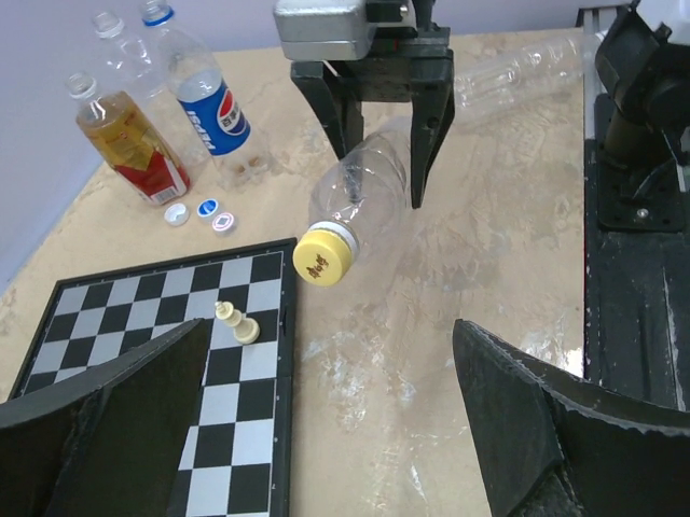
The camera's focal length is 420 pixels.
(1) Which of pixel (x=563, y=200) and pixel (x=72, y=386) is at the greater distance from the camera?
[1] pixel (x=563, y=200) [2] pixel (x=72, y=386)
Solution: 1
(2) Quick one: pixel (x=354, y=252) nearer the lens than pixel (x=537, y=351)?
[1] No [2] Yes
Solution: 2
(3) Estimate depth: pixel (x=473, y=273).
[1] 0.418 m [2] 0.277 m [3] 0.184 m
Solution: 1
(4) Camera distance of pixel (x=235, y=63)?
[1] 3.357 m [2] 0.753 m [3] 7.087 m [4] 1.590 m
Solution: 2
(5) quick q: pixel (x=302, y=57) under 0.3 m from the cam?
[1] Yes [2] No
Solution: 1
